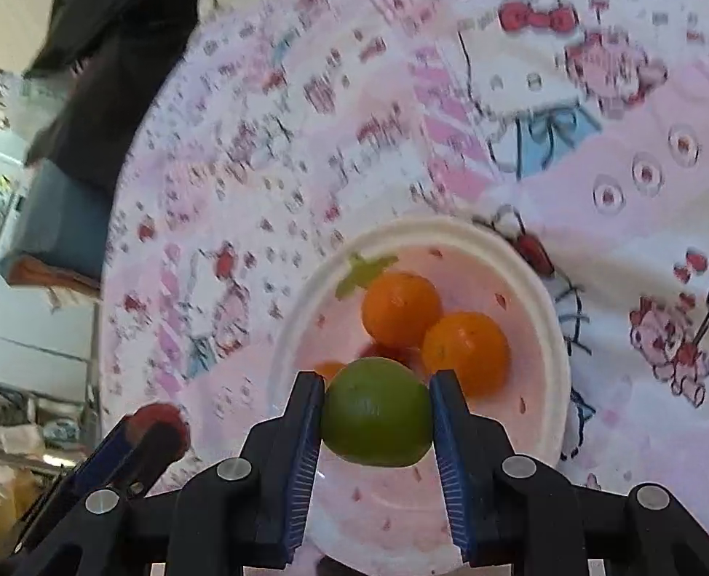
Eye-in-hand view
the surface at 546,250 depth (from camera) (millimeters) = 192
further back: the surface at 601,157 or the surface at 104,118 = surface at 104,118
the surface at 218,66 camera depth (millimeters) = 579
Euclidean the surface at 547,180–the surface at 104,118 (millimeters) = 752
